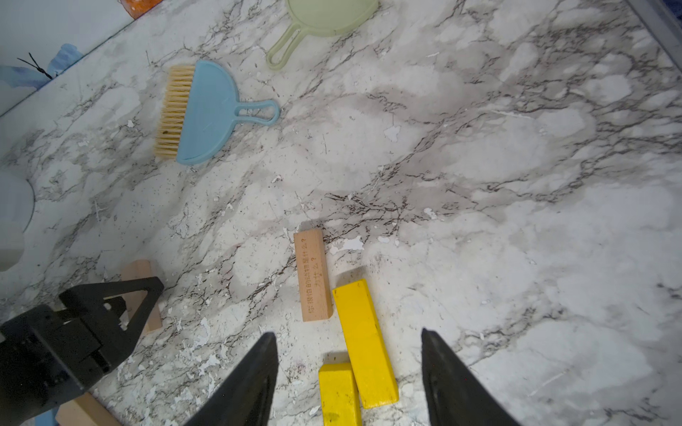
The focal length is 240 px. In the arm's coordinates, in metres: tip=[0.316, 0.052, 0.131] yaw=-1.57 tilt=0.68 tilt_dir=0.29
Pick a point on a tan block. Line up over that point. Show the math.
Tan block: pixel (313, 274)
Going straight down, the gripper lands at: (373, 300)
Offset right in the image ≈ -0.054 m
Offset up in the image ≈ 0.019 m
Image right, in the arm's axes = (cos(yaw), sin(yaw)) = (cos(-1.57), sin(-1.57)) = (0.001, -1.000)
Image up, in the arm's axes = (-sin(yaw), cos(yaw)) = (1.000, 0.001)
Move = offset right · image right + offset up · image up = -0.054 · (0.001, -1.000) + 0.019 · (1.000, 0.001) = (0.019, 0.054) m
Target = tip + move = (0.316, 0.052) + (0.019, 0.054) = (0.335, 0.106) m
Length of the move = √(0.019² + 0.054²) = 0.057 m
Lined up before moving (within 0.02 m)? 0.057 ≥ 0.02, so no
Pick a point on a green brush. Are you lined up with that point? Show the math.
Green brush: pixel (324, 17)
Going straight down, the gripper lands at: (373, 300)
Offset right in the image ≈ -0.050 m
Offset up in the image ≈ 0.275 m
Image right, in the arm's axes = (cos(yaw), sin(yaw)) = (cos(-1.57), sin(-1.57)) = (0.001, -1.000)
Image up, in the arm's axes = (-sin(yaw), cos(yaw)) = (1.000, 0.001)
Move = offset right · image right + offset up · image up = -0.050 · (0.001, -1.000) + 0.275 · (1.000, 0.001) = (0.275, 0.050) m
Target = tip + move = (0.316, 0.052) + (0.275, 0.050) = (0.591, 0.102) m
Length of the move = √(0.275² + 0.050²) = 0.280 m
Lined up (within 0.02 m)? 0.280 ≥ 0.02, so no
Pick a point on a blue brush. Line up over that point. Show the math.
Blue brush: pixel (202, 110)
Going straight down, the gripper lands at: (373, 300)
Offset right in the image ≈ -0.199 m
Offset up in the image ≈ 0.191 m
Image right, in the arm's axes = (cos(yaw), sin(yaw)) = (cos(-1.57), sin(-1.57)) = (0.001, -1.000)
Image up, in the arm's axes = (-sin(yaw), cos(yaw)) = (1.000, 0.001)
Move = offset right · image right + offset up · image up = -0.199 · (0.001, -1.000) + 0.191 · (1.000, 0.001) = (0.191, 0.199) m
Target = tip + move = (0.316, 0.052) + (0.191, 0.199) = (0.507, 0.251) m
Length of the move = √(0.191² + 0.199²) = 0.276 m
Lined up before moving (within 0.02 m)? 0.276 ≥ 0.02, so no
